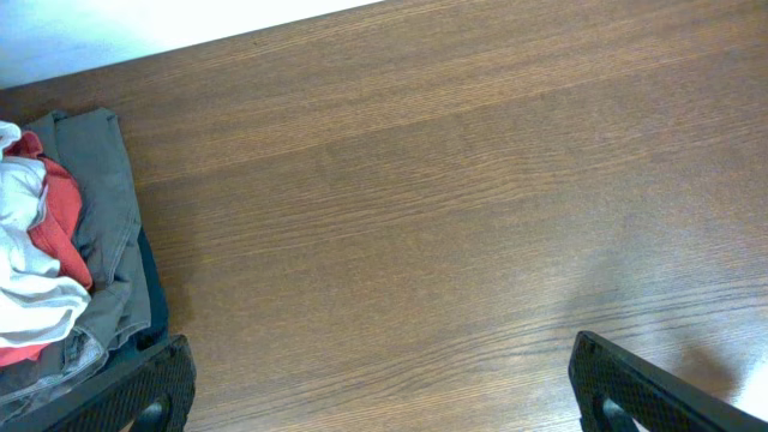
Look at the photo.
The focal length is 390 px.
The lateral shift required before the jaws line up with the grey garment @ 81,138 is 308 millimeters to the left.
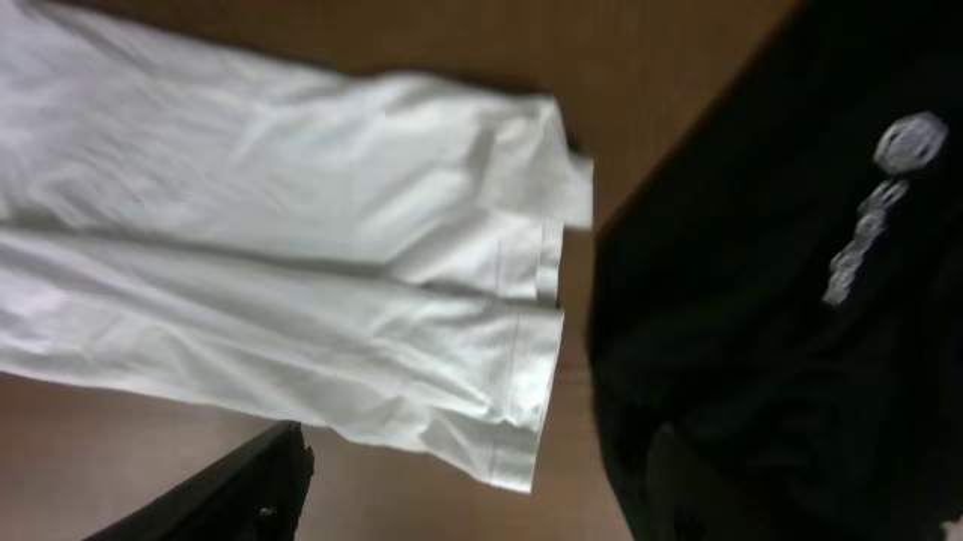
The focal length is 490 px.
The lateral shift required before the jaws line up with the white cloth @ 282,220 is 133 millimeters to the left.
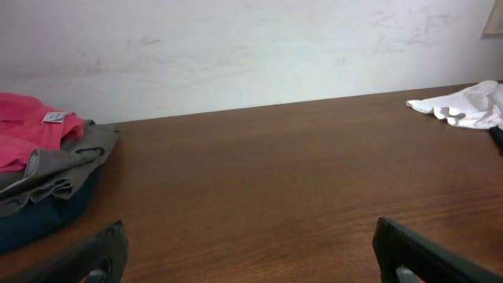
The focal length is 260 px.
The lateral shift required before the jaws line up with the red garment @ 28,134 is 288 millimeters to the left.
